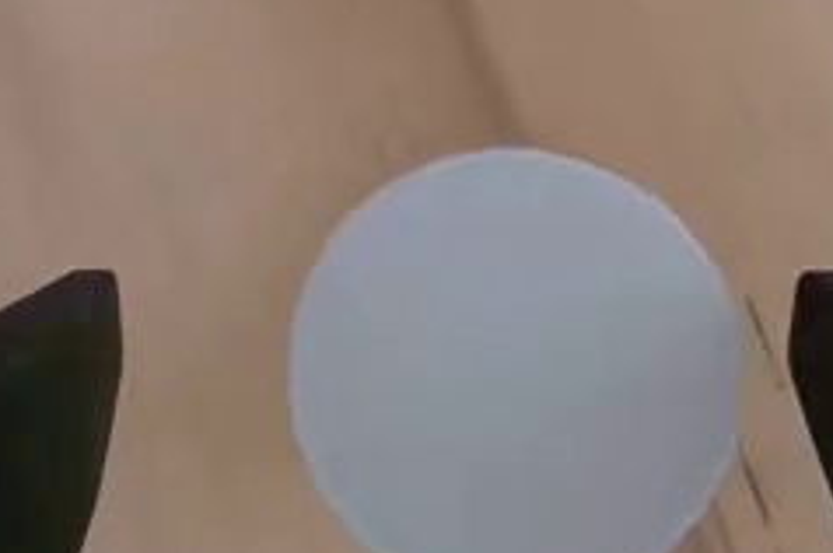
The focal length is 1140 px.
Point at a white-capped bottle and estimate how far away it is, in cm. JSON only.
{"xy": [519, 372], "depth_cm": 11.0}
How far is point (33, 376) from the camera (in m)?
0.08
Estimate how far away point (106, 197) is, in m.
0.18
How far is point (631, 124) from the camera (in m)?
0.18
